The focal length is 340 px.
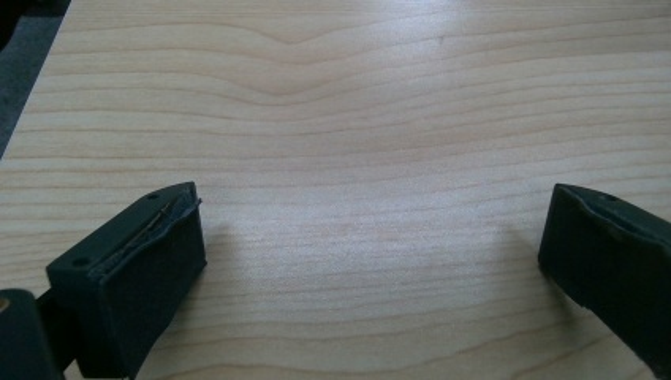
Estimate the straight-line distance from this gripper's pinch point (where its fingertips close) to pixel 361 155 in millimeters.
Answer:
20

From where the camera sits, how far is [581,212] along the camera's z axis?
0.074 metres

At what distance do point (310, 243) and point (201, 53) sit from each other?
93mm

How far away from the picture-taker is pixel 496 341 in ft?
0.305

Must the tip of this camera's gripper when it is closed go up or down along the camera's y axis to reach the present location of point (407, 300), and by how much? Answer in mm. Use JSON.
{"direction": "down", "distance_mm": 24}

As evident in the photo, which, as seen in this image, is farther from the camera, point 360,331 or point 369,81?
point 369,81

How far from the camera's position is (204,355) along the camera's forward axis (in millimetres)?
92

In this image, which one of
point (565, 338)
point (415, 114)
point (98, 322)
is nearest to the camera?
point (98, 322)

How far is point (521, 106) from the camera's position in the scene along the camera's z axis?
0.128 metres

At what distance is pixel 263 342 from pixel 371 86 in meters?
0.096

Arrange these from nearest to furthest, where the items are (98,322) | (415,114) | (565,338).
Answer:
(98,322) → (565,338) → (415,114)

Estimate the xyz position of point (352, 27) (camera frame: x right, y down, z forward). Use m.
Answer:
(0.007, -0.069, 0.146)

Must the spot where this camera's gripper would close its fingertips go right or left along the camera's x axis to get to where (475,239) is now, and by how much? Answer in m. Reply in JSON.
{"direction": "right", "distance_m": 0.033}

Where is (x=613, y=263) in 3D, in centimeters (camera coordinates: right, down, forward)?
(5.3, 1.4, 6.6)

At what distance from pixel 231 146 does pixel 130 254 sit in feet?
0.211

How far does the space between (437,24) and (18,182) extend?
0.559 ft

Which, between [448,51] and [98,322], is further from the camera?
[448,51]

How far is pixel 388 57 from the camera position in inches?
5.45

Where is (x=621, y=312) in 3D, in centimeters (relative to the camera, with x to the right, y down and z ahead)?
(5.4, 2.3, 6.5)

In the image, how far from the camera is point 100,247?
6.0 centimetres

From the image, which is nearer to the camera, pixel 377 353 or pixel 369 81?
pixel 377 353

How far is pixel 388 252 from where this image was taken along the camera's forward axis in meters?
0.104

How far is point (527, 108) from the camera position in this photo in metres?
0.128

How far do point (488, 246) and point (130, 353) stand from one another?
0.312 ft

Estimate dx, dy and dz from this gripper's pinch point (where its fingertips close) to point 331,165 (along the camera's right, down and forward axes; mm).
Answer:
(-11, -16, 4)

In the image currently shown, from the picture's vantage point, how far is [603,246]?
0.067 m

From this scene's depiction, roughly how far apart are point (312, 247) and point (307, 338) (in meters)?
0.026
